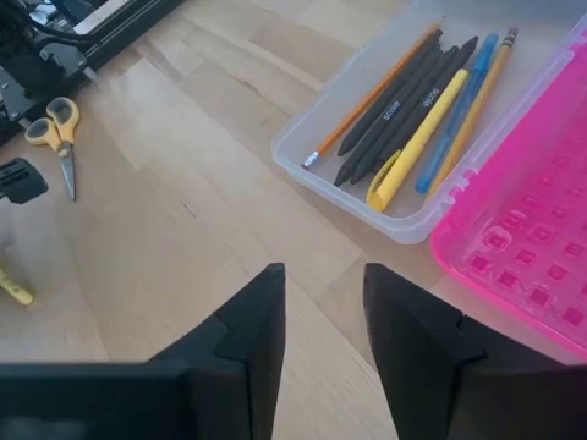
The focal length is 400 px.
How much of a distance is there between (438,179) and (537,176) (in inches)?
2.28

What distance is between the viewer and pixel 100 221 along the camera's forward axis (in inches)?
14.64

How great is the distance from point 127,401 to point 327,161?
0.941 ft

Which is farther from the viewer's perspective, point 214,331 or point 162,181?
point 162,181

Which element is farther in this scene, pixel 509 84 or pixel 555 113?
pixel 509 84

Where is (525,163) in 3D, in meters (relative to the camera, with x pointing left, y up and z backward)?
(-0.144, 0.035, -0.244)

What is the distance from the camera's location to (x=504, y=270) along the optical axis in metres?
0.219

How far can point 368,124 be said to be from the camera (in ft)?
1.016

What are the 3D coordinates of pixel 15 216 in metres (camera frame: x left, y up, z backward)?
(0.304, 0.003, -0.427)

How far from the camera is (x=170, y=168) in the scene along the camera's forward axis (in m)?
0.378

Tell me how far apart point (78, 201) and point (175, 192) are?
0.122m

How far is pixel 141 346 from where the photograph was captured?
0.928 ft

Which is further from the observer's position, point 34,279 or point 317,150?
point 34,279

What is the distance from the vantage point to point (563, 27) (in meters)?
0.296

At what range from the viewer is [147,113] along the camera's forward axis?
0.442m

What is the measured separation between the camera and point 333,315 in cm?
24.5

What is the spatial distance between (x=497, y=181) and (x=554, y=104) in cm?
6.7
